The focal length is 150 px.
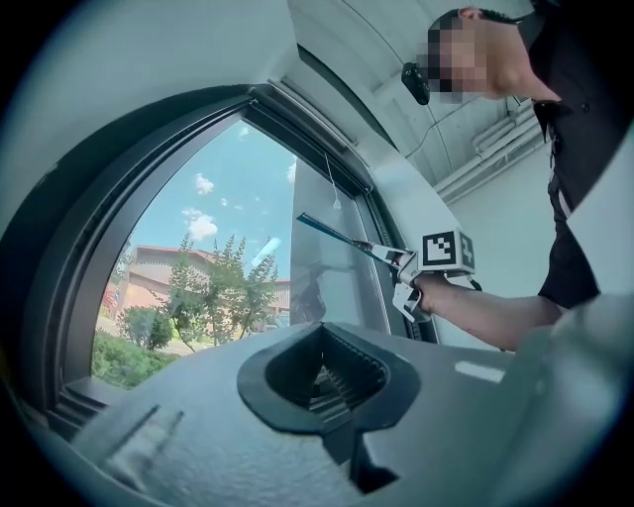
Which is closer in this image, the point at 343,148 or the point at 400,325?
the point at 400,325

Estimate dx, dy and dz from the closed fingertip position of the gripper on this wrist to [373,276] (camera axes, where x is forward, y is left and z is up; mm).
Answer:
(445, -206, -49)

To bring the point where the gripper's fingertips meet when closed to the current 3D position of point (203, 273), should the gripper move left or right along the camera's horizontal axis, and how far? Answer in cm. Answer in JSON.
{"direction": "left", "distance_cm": 18.7}

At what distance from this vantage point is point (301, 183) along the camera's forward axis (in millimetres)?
512

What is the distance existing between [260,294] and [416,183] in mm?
778

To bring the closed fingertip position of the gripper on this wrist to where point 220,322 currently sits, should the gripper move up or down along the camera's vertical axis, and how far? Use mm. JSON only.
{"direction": "down", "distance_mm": 56}

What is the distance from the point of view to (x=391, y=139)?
3.810 ft

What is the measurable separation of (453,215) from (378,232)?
30.4 centimetres

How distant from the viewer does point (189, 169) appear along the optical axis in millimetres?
223

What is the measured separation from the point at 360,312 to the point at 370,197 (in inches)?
21.67

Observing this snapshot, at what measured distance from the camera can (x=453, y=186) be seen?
1445mm

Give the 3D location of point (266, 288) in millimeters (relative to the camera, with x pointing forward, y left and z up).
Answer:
(272, 99, -73)

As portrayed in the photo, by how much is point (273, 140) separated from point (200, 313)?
62.0cm

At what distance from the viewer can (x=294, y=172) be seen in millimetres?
510

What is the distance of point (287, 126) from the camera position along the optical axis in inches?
17.30

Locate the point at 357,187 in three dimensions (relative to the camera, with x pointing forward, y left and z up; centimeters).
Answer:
(71.0, -19.3, 31.7)

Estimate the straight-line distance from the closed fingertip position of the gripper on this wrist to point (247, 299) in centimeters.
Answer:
18.4

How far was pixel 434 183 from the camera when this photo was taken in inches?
69.92

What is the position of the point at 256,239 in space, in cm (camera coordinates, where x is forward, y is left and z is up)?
(29.8, 13.0, 2.3)

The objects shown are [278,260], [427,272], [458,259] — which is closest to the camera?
[458,259]

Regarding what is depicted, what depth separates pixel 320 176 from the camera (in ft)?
2.140

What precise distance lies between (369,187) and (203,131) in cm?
72.0

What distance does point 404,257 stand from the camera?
0.252 meters

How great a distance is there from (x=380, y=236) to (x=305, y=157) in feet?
1.506

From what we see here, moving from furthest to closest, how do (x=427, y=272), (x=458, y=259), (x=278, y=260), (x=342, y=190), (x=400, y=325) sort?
1. (x=342, y=190)
2. (x=400, y=325)
3. (x=278, y=260)
4. (x=427, y=272)
5. (x=458, y=259)

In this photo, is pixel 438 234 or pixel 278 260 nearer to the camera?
pixel 438 234
